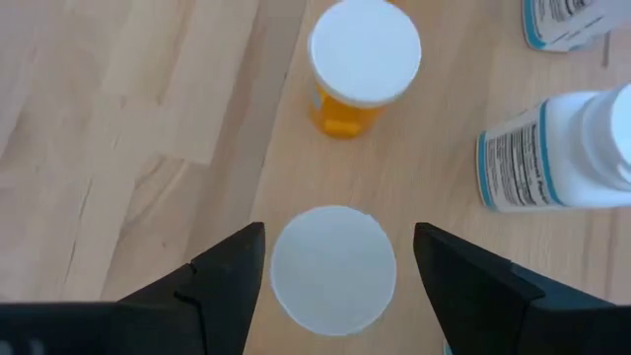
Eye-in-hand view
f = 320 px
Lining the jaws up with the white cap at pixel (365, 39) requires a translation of 0.010 m to the right and 0.064 m up.
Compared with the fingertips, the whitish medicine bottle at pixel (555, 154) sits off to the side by 0.092 m to the right.
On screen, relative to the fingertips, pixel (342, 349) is lower.
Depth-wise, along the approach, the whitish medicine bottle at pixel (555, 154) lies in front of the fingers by 0.034 m.
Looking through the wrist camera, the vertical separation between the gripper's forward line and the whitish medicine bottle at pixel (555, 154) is 0.019 m up.
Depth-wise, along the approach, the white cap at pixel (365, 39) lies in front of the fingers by 0.047 m.
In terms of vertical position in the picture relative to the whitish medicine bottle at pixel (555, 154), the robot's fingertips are further down.
